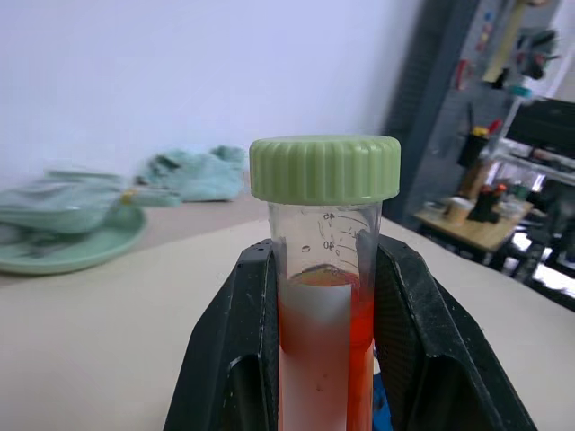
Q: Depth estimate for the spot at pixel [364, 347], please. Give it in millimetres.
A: Approximately 86 millimetres.
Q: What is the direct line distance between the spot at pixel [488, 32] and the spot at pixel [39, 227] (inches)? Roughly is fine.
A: It's about 47 inches.
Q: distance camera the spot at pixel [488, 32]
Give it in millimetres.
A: Somewhere near 1011 millimetres.
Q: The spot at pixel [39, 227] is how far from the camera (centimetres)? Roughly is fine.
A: Estimated at 38 centimetres.
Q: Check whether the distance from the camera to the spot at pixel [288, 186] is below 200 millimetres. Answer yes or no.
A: yes
